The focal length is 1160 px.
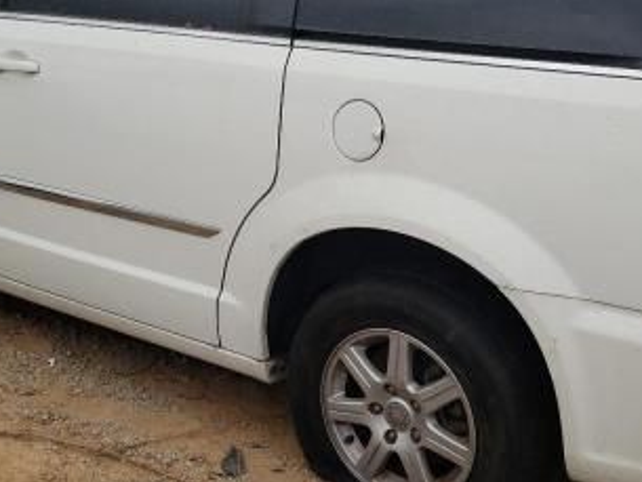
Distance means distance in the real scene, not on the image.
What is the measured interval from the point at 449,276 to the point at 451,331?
0.46 ft

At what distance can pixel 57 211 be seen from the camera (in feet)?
11.6

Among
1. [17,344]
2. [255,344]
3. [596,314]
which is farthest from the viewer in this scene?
[17,344]

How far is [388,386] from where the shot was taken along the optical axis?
2.95 m

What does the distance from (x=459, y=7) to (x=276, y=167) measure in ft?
2.05

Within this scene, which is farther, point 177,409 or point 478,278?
point 177,409

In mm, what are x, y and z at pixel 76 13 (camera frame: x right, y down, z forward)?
(-725, -675, 3438)

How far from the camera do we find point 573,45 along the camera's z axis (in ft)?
8.28

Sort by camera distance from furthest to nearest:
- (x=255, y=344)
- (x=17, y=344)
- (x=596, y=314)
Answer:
(x=17, y=344) → (x=255, y=344) → (x=596, y=314)

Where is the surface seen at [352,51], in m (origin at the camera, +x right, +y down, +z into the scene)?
(0.08, -0.47, 2.84)

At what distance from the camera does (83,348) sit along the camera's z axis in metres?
4.15

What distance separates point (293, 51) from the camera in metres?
2.93

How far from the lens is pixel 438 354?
2.80 m

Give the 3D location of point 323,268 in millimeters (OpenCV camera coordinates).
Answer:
(6, 72, 3090)

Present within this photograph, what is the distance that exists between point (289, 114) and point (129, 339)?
161 cm

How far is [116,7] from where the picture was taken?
3336 mm

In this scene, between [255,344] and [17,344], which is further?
[17,344]

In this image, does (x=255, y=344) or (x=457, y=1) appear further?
(x=255, y=344)

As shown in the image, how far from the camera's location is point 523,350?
9.00 feet

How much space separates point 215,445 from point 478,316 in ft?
3.61

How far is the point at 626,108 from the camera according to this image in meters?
2.41

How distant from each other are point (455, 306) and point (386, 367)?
304mm

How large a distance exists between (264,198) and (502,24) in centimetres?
78
